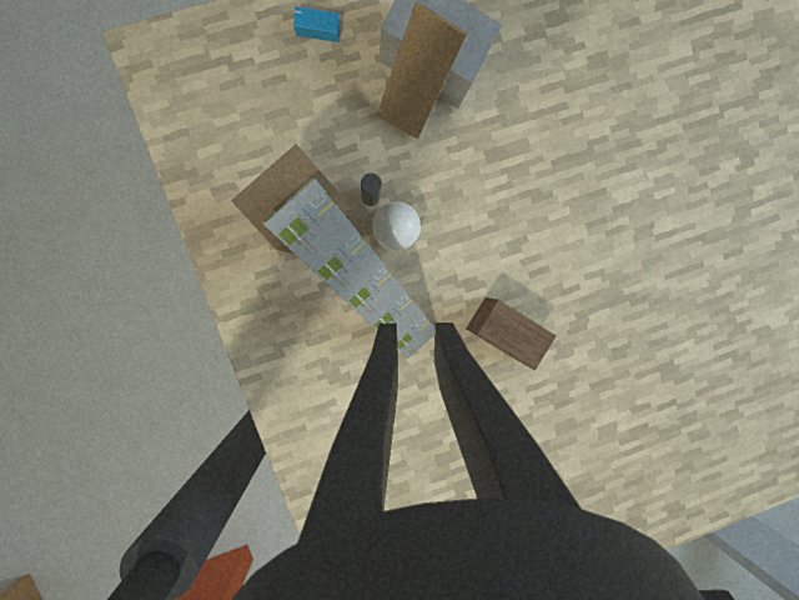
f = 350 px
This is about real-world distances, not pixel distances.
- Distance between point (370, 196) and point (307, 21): 22 cm
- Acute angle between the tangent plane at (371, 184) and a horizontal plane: 1°
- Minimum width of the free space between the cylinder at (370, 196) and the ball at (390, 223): 1 cm
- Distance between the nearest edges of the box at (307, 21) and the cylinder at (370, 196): 17 cm
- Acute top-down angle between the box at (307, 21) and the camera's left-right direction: 6°
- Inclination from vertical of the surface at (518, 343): 90°
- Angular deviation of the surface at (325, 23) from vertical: 89°
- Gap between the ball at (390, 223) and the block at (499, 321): 12 cm
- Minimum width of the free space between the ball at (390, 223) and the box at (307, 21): 20 cm
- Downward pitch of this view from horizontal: 83°
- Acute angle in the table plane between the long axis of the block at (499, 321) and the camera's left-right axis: 31°
